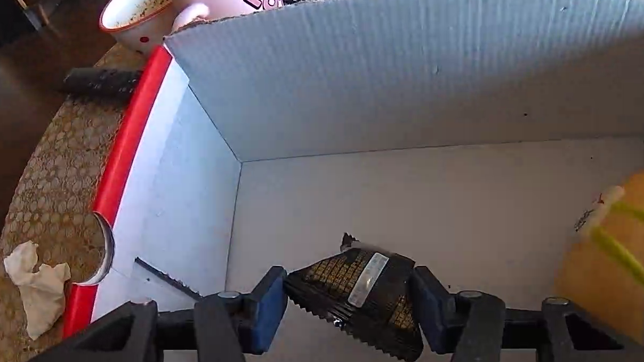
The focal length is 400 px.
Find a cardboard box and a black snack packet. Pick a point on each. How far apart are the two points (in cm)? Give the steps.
Cardboard box: at (433, 65), depth ≈ 18.4 cm
Black snack packet: at (361, 294), depth ≈ 13.3 cm
Offset in the image plane ≈ 10.1 cm
Depth offset = 18.4 − 13.3 = 5.1 cm
Distance = √(offset in the image plane² + depth offset²) = √(10.1² + 5.1²) = 11.3 cm
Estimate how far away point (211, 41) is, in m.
0.17
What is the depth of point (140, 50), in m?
0.32
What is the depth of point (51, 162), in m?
0.31
